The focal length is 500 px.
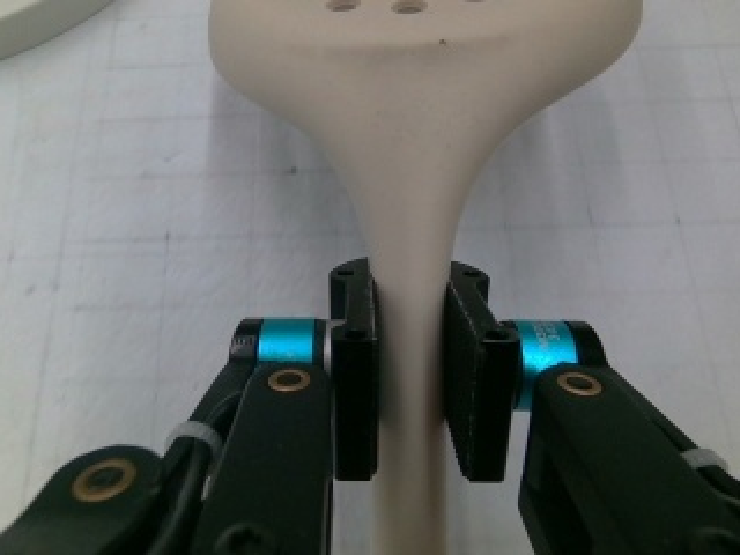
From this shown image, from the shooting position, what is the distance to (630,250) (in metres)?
0.140

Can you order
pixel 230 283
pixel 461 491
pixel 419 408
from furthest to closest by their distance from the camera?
pixel 230 283
pixel 461 491
pixel 419 408

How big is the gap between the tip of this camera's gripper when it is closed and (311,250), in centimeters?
3.7

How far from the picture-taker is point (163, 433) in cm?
12.6

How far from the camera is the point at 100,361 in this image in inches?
5.14

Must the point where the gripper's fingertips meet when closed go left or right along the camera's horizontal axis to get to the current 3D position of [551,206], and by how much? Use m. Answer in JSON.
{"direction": "right", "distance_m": 0.045}

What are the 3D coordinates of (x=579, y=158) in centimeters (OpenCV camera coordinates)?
(6.1, -3.5, 14.8)

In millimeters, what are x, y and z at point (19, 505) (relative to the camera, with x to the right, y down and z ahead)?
(-87, 56, 121)

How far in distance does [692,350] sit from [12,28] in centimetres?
21.8

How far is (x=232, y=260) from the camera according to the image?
0.138 meters

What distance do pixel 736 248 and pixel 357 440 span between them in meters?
0.126

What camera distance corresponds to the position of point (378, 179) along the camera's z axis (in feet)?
0.272

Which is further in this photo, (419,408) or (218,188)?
(218,188)

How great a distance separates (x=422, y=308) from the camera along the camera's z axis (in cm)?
8.3

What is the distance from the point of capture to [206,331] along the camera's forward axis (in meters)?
0.133

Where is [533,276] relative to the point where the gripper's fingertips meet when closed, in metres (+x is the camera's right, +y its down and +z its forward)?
(0.038, -0.008, 0.024)

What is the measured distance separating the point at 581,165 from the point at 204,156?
111 millimetres

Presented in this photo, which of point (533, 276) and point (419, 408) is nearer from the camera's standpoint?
point (419, 408)

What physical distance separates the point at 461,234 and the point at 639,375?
0.058 m

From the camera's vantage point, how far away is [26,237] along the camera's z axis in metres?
0.140

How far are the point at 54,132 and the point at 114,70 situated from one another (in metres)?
0.027

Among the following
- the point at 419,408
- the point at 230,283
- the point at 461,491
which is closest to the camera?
the point at 419,408

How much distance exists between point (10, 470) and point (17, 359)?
0.028m

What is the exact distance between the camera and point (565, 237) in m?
0.141

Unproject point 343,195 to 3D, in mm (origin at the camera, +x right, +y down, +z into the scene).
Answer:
(-8, -24, 144)

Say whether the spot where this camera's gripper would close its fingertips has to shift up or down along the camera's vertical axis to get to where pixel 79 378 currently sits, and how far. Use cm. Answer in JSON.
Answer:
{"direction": "down", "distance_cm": 1.9}
